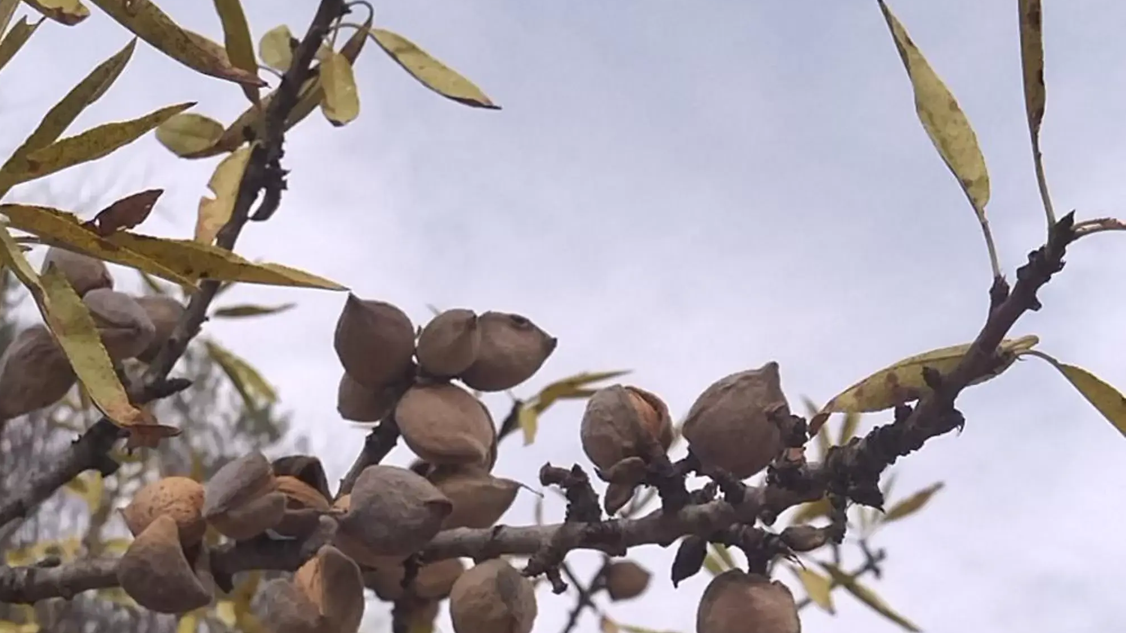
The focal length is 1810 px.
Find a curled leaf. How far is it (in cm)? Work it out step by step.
Location: (915, 379)
Opposite edges: (816, 411), (1037, 339)
Span in pixels = sqrt((1037 - 816)^2 + (411 - 339)^2) = 232 px
Physical span ≈ 6.3 cm
Depth = focal length * physical span / span in pixels = 1810 * 6.3 / 232 = 49.2 cm
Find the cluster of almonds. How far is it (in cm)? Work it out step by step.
Location: (373, 495)
Opposite edges: (165, 612), (550, 349)
Span in pixels = sqrt((550 - 165)^2 + (612 - 349)^2) = 466 px
Physical span ≈ 14.5 cm
Depth = focal length * physical span / span in pixels = 1810 * 14.5 / 466 = 56.3 cm
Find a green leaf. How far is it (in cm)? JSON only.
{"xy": [1030, 11], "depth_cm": 43.3}
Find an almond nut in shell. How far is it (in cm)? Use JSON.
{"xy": [748, 625], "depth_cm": 51.0}
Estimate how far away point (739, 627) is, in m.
0.51
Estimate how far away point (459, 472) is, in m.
0.57
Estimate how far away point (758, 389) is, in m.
0.51
